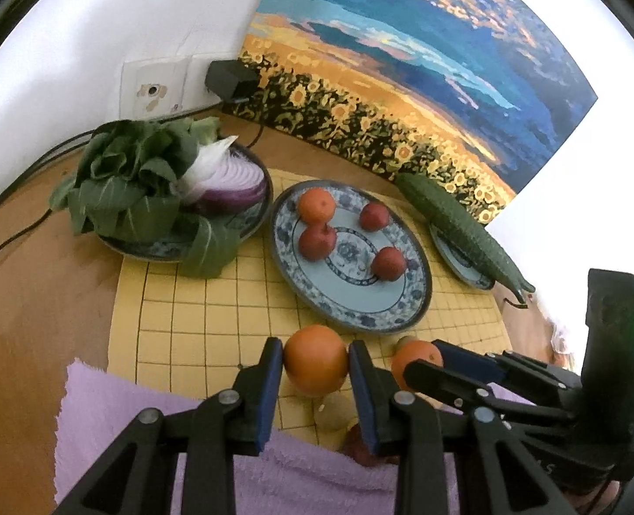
the surface at 440,317 camera depth: 27 centimetres
spatial distance the surface at 281,495 to the surface at 374,150: 41 centimetres
the surface at 374,150 distance from viewpoint: 37 centimetres
the surface at 156,381 distance to camera: 13 centimetres
the surface at 281,495 z-depth: 11 centimetres
depth of the surface at 484,386: 11 centimetres
the surface at 124,214 distance from the surface at 203,83: 27 centimetres
the surface at 203,83 depth: 29 centimetres
